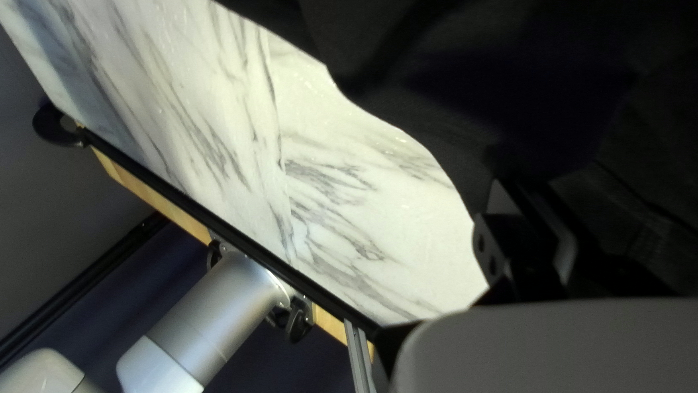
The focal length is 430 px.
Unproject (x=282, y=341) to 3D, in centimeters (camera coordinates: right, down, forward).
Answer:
(-12.9, 28.1, 82.4)

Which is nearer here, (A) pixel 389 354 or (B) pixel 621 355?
(B) pixel 621 355

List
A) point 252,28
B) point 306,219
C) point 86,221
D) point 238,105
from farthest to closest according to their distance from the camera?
point 86,221 → point 306,219 → point 238,105 → point 252,28

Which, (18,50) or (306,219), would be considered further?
(18,50)

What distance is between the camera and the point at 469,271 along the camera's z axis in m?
0.30

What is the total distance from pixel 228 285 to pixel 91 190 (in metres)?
0.44

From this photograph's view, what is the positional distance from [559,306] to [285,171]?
29.8 cm

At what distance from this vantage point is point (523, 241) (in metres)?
0.12

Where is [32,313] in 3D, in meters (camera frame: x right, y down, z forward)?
(-0.617, 0.229, 0.821)

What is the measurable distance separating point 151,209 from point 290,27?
0.83 m

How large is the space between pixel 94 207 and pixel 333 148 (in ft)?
2.33

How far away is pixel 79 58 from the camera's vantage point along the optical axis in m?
0.46

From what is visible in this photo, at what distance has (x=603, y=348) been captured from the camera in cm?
6.9

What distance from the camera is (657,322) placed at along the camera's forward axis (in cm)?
7.3

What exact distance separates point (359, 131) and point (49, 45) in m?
0.43

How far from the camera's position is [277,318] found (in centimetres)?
63.1

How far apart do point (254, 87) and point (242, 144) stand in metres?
0.08

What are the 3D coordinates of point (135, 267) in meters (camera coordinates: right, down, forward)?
(-0.457, 0.153, 0.910)

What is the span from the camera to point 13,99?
0.61 meters

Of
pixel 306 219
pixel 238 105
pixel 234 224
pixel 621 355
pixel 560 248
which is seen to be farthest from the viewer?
pixel 234 224

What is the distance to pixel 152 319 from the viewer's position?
84.9 centimetres

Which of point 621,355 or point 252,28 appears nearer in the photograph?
point 621,355

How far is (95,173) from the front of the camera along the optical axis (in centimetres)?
78.3
